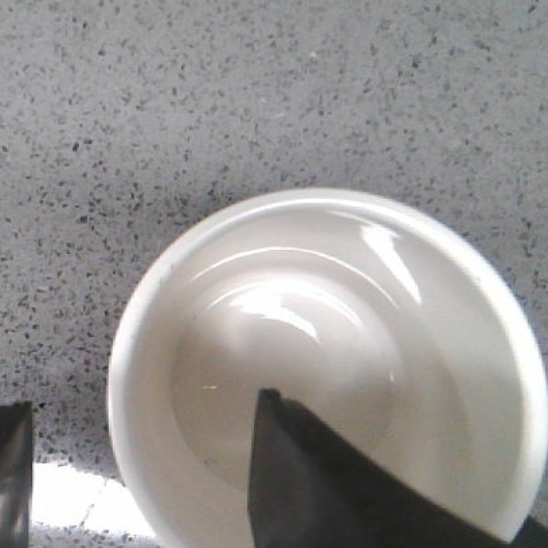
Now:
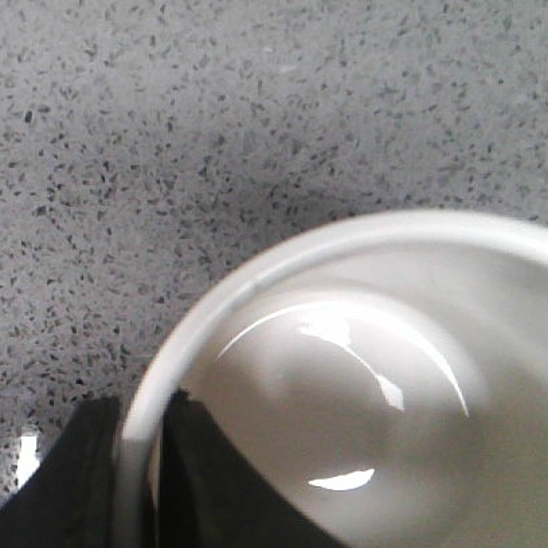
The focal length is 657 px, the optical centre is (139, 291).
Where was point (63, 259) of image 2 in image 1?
[99, 258]
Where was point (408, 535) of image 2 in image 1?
hidden
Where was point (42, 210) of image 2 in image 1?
[84, 219]
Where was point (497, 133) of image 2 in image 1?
[438, 169]
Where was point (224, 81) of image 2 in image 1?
[229, 123]
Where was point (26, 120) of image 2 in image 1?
[73, 149]
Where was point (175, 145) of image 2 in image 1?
[189, 172]
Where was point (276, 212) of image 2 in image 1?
hidden
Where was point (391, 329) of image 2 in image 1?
[353, 314]
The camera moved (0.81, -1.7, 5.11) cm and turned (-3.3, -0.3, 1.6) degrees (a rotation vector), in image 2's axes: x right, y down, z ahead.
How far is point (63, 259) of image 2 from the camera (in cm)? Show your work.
In image 1: (99, 258)
Lens distortion: small
Corrected for the turn = (99, 258) rotated by (3.3, 0.3, -1.6) degrees = (101, 221)
Parallax in x = 101 - 63 = 38 px
Pixels from centre = 101 - 139 = -38 px
Depth = (focal length * move right - pixels from centre * move ahead) / parallax = (657 * 0.81 - (-38) * 5.11) / 38 = (532.17 - (-194.18)) / 38 = 726.35 / 38 = 19.1 cm
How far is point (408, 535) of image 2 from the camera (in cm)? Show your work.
In image 1: hidden, so can't triangulate
Depth by eye: about 16.7 cm
